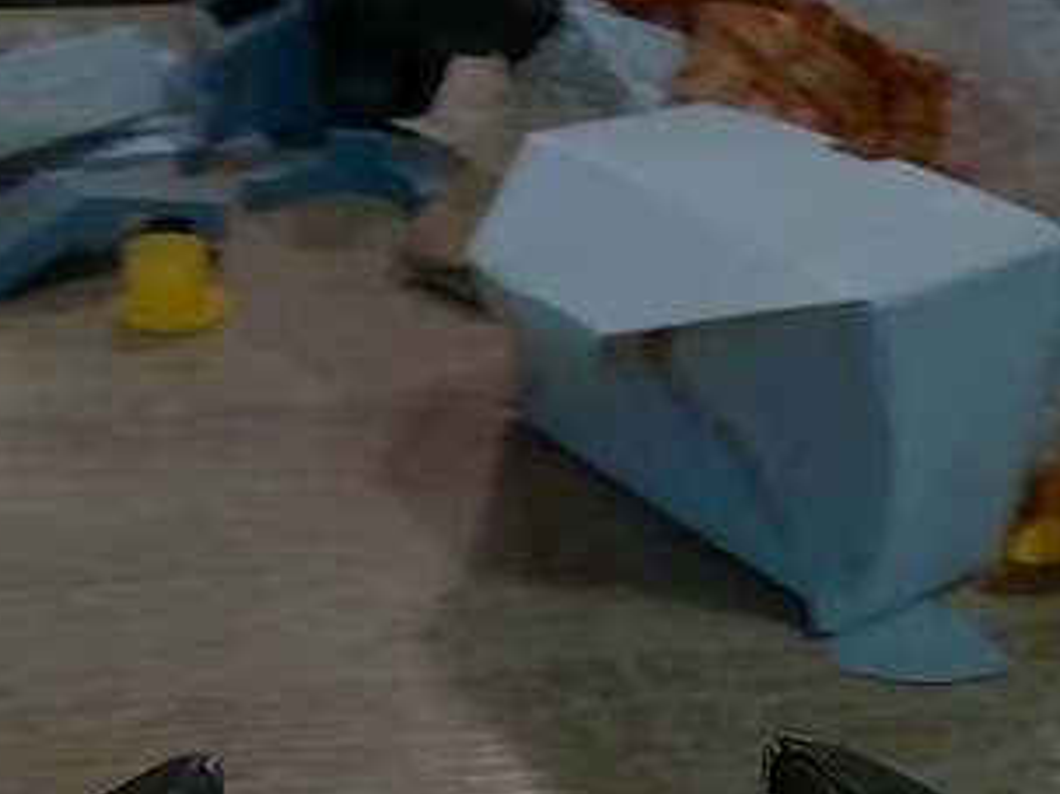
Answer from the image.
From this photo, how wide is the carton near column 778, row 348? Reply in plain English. Close to 0.098 metres.
